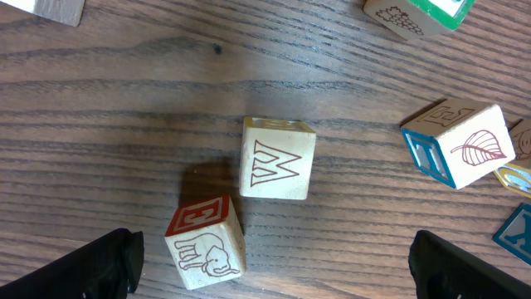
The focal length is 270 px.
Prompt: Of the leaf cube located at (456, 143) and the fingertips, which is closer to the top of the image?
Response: the leaf cube located at (456, 143)

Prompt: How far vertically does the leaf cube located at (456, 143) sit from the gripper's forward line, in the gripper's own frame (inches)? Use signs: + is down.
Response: -0.9

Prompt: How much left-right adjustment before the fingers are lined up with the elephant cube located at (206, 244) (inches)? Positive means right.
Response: -1.0

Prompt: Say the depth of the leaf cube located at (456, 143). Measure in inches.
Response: 4.7

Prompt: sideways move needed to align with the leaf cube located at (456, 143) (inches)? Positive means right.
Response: 3.3

